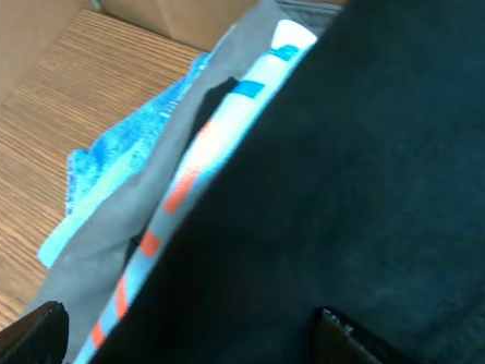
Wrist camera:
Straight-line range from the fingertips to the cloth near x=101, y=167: 21.5 cm.
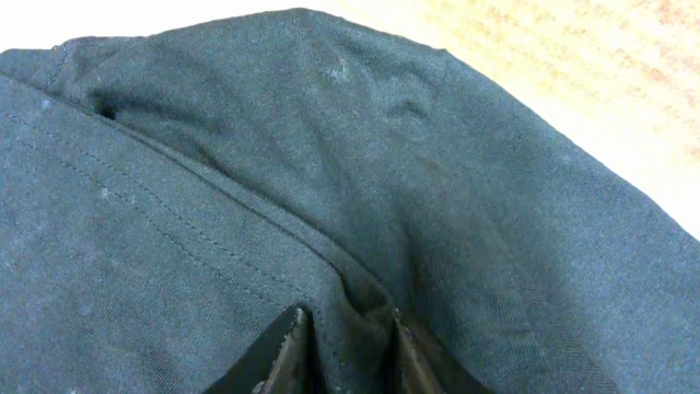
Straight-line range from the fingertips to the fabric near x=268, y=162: 5.5 cm.
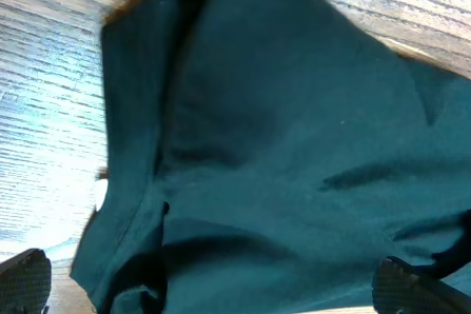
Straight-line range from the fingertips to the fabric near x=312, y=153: 9.0 cm.
